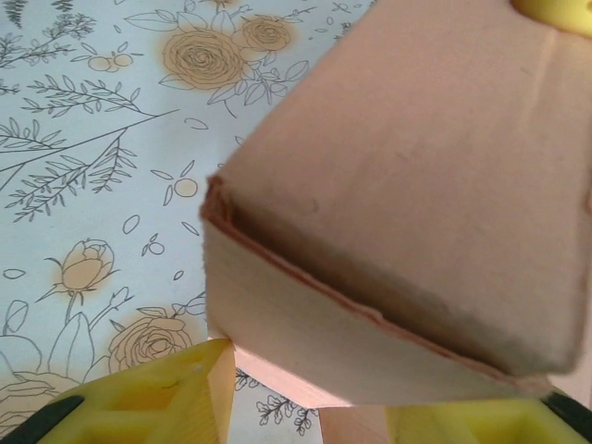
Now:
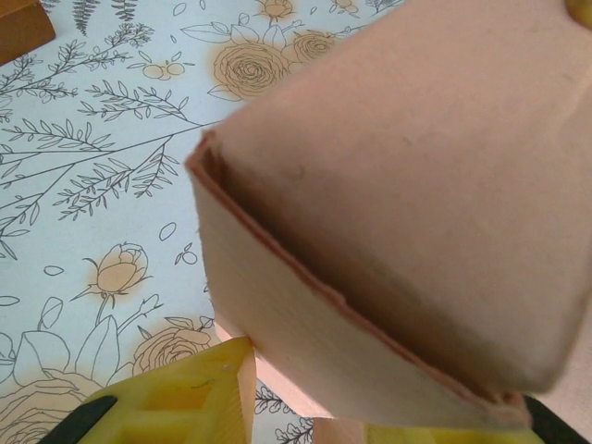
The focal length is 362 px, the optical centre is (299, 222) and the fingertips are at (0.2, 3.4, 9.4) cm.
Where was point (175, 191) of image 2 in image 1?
[135, 183]
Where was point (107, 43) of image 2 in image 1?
[46, 36]
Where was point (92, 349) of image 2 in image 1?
[64, 347]
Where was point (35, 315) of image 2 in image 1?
[1, 321]
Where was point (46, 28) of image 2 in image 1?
out of view
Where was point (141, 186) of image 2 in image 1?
[98, 181]
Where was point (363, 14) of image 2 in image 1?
out of view
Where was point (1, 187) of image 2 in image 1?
out of view
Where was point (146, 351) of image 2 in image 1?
[121, 343]
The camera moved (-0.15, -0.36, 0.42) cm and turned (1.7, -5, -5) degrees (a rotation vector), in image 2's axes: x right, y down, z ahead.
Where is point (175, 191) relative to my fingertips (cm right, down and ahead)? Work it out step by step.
Match in image 1: (135, 183)
Lens distortion: small
Corrected for the turn = (135, 183) rotated by (-1.7, 5, 5) degrees = (175, 183)
Shift in y = 183 − 191 = -8 px, too small to triangulate
Estimated depth ≈ 14.6 cm
Right of the camera = (x − centre x) × depth ÷ focal length = (175 − 299) × 14.6 ÷ 362 = -5.0 cm
Down from the camera = (y − centre y) × depth ÷ focal length = (191 − 222) × 14.6 ÷ 362 = -1.3 cm
From the fingertips = (right, down, depth) − fingertips = (-5.0, -1.3, 14.6) − (0.2, 3.4, 9.4) = (-5.2, -4.7, 5.2) cm
Between the fingers? no
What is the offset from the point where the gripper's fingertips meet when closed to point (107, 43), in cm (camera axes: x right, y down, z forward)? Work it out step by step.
Match in image 1: (46, 36)
Lens distortion: small
Corrected for the turn = (46, 36) rotated by (-1.7, 5, 5) degrees = (109, 40)
Shift in y = 40 − 43 = -3 px, too small to triangulate
Estimated depth ≈ 17.4 cm
Right of the camera = (x − centre x) × depth ÷ focal length = (107 − 299) × 17.4 ÷ 362 = -9.2 cm
Down from the camera = (y − centre y) × depth ÷ focal length = (43 − 222) × 17.4 ÷ 362 = -8.6 cm
From the fingertips = (right, down, depth) − fingertips = (-9.2, -8.6, 17.4) − (0.2, 3.4, 9.4) = (-9.4, -12.0, 8.0) cm
Between the fingers? no
